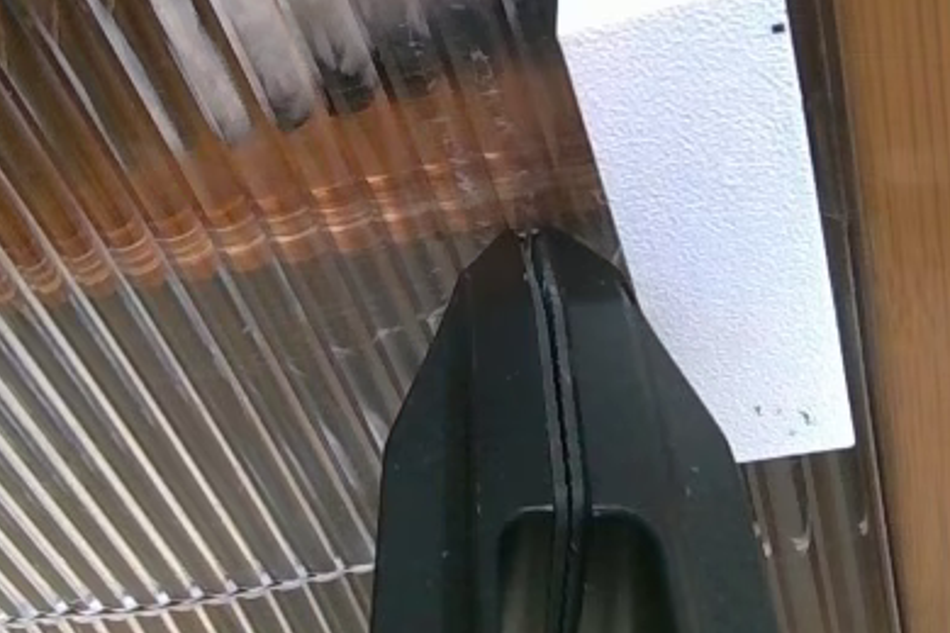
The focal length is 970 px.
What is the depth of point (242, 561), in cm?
14.5
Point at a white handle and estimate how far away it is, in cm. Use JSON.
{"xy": [707, 174], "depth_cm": 8.6}
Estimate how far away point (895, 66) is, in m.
0.094
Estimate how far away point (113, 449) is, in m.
0.135
